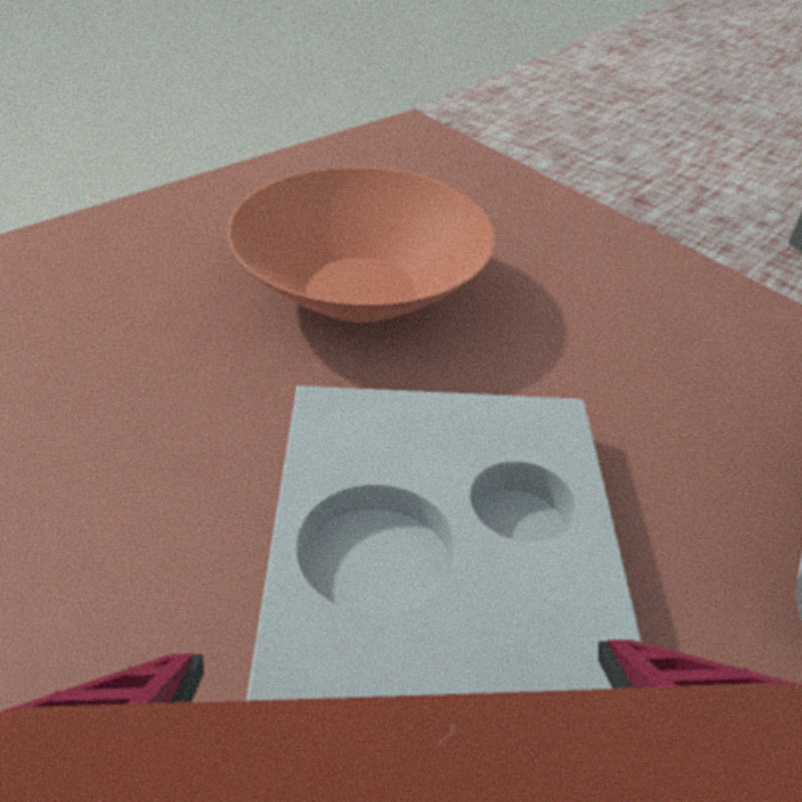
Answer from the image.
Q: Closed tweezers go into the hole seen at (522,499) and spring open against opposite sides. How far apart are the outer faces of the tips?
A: 2.9 centimetres
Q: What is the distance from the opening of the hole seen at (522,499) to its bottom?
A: 1.2 centimetres
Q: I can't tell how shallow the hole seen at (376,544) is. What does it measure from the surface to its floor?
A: 1.0 centimetres
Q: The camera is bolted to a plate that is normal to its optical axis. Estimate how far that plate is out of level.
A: 48 degrees
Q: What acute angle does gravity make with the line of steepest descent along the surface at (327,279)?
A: 90 degrees
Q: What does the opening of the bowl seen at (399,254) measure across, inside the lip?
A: 9.6 centimetres
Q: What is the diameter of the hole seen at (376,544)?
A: 4.1 centimetres
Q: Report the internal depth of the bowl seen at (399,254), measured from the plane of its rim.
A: 2.7 centimetres
